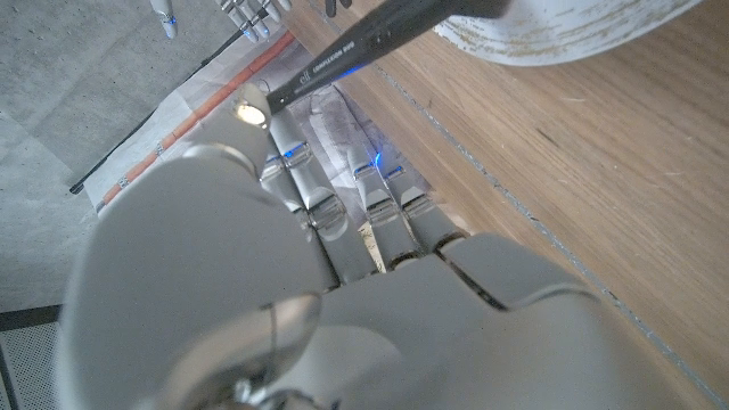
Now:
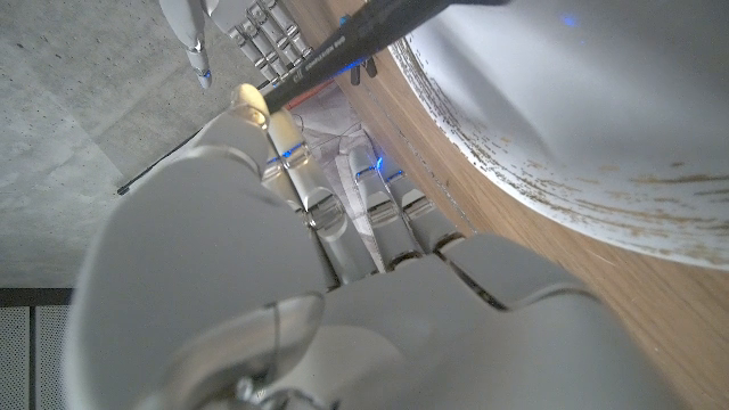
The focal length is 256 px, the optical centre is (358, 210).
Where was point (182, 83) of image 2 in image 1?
[126, 57]
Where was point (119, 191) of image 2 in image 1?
[71, 190]
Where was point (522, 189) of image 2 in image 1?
[510, 52]
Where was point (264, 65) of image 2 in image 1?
[232, 8]
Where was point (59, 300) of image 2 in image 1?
[24, 322]
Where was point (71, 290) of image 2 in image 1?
[34, 311]
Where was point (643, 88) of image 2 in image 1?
out of view
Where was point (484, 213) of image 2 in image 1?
[468, 118]
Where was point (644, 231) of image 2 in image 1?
[611, 29]
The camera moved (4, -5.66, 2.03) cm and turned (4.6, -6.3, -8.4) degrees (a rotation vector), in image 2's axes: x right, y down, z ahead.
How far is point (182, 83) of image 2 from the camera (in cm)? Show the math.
Same point in image 1: (126, 57)
Lens distortion: small, but non-square pixels can throw off triangulation
Estimated depth ≈ 79.2 cm
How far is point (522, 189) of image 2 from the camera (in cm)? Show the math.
Same point in image 1: (510, 52)
Lens distortion: small, but non-square pixels can throw off triangulation
Estimated depth ≈ 14.7 cm
